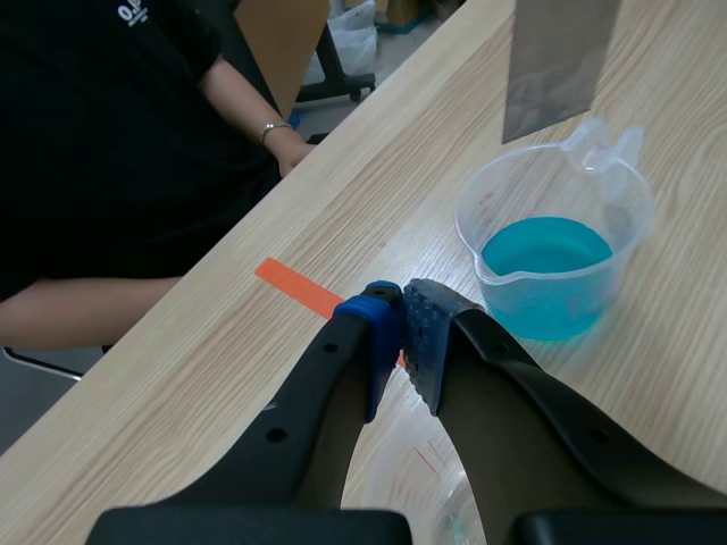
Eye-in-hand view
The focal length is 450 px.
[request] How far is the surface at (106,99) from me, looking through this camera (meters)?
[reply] It's about 0.505 m away.
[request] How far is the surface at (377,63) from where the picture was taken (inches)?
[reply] It's roughly 78.2 in from the lens.
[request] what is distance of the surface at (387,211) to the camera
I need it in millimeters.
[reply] Estimated at 386 mm.
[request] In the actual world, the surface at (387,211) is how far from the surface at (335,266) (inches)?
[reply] Around 2.7 in.
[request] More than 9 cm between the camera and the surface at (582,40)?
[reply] yes
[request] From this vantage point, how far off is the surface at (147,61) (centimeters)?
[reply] 55.1 cm from the camera.
